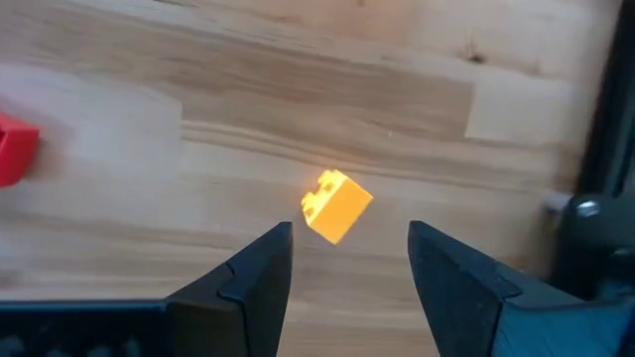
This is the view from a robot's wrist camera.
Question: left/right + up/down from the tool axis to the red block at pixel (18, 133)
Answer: Left by 15.8 centimeters / up by 2.3 centimeters

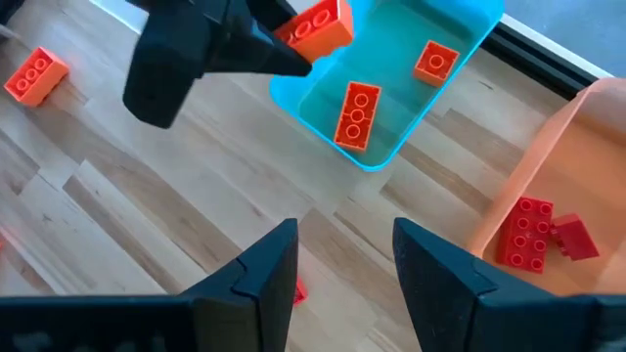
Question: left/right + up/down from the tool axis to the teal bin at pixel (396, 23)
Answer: Right by 7.2 centimeters / up by 9.0 centimeters

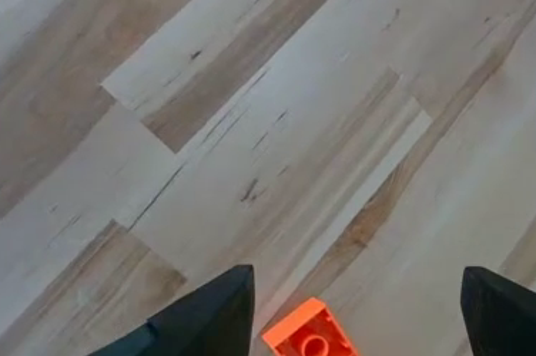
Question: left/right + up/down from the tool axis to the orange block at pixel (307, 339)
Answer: Left by 1.8 centimeters / down by 7.5 centimeters

